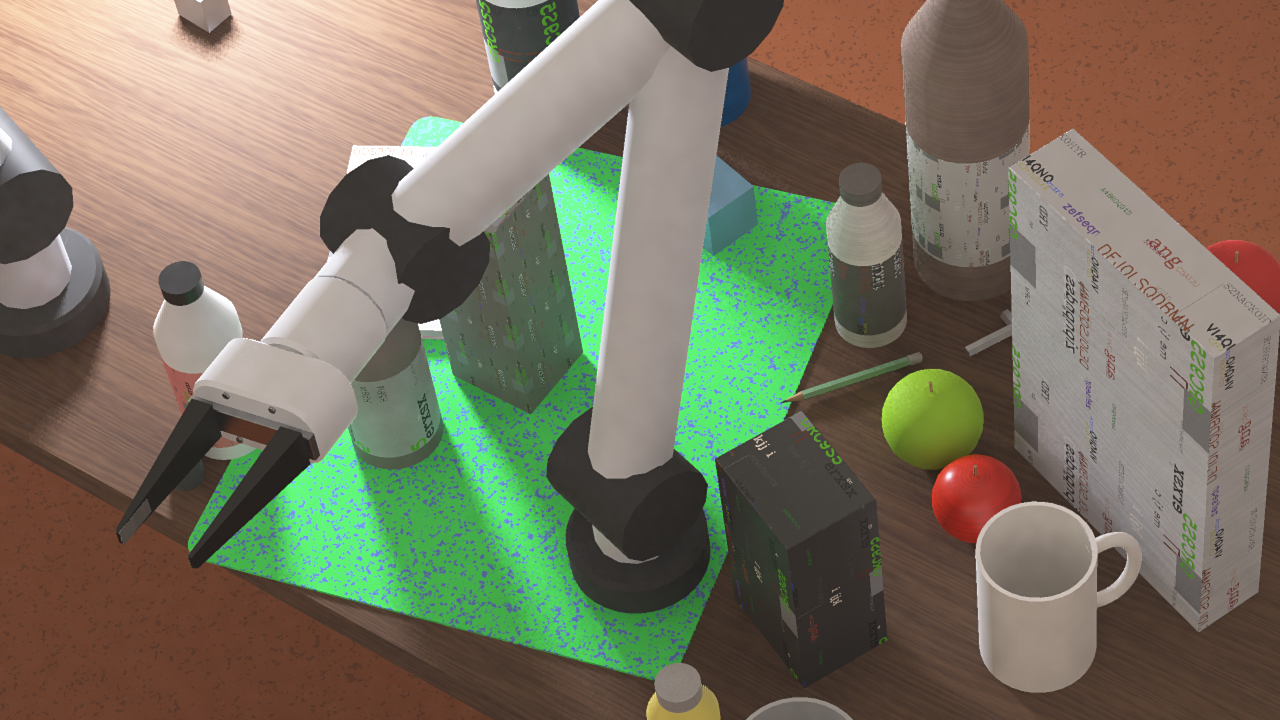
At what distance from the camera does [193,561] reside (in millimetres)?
1910

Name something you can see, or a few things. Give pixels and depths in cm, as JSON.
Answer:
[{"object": "mug", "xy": [1041, 568], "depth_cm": 221.7}, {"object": "bottle", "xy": [866, 260], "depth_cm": 231.6}]

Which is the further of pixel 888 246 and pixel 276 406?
pixel 888 246

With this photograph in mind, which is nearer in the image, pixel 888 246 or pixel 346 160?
pixel 888 246

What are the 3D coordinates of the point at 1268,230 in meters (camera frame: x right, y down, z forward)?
(0.623, -0.128, 3.222)

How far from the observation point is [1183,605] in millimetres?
2213

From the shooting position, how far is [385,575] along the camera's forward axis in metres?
2.313

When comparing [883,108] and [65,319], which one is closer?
[65,319]

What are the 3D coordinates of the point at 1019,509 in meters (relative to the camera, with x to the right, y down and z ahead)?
(0.252, 0.099, 2.161)

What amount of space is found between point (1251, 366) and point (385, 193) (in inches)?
21.82

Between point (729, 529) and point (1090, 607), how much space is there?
246 mm

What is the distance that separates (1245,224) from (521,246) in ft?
3.874

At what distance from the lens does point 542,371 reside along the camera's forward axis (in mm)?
2374

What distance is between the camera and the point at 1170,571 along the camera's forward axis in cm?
220.2

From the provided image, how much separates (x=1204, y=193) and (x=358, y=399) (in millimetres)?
1237

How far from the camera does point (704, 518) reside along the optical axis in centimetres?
227.5

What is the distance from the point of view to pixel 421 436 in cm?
235.3

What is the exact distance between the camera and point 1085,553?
2.165m
